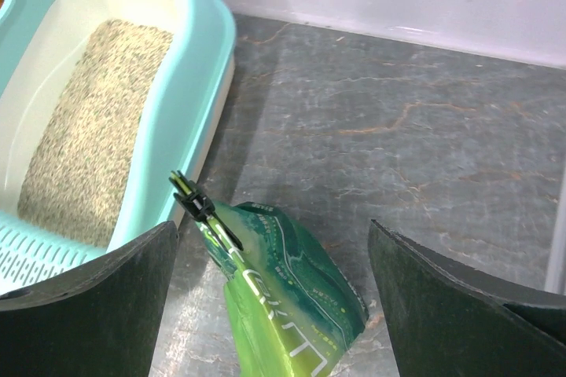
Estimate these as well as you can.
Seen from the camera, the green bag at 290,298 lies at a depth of 0.30m.
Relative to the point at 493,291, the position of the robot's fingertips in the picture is higher.
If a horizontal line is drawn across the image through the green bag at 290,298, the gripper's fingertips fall above it.
